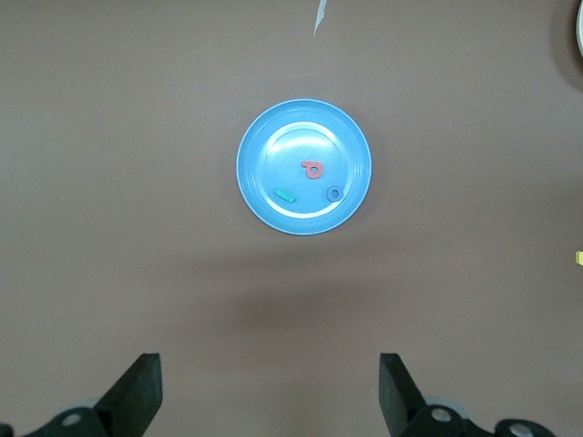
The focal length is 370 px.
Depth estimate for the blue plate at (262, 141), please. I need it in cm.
Around 54.8cm.
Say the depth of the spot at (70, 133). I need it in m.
Looks like 0.551m.
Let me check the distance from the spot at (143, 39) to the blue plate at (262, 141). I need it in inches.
Looks like 8.9in.
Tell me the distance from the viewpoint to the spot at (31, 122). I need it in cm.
I'd say 54.8cm.
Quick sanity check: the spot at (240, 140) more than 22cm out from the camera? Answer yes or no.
Yes
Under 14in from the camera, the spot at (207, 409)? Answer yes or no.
No
